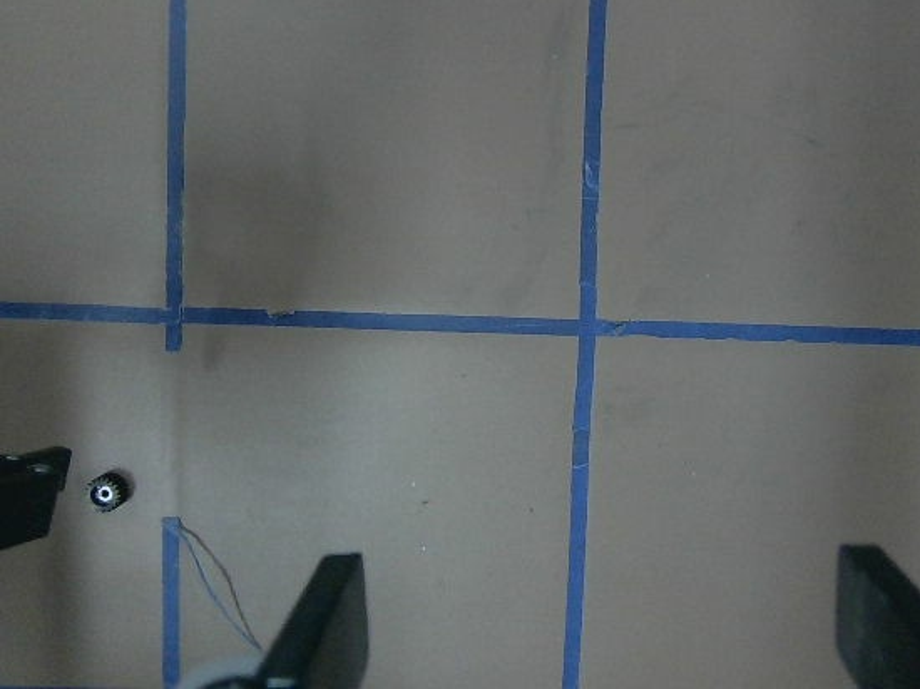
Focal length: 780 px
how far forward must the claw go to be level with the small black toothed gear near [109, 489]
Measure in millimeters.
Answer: 289 mm
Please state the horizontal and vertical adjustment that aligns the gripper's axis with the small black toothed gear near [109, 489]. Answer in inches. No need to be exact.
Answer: left by 10 in, then down by 4 in
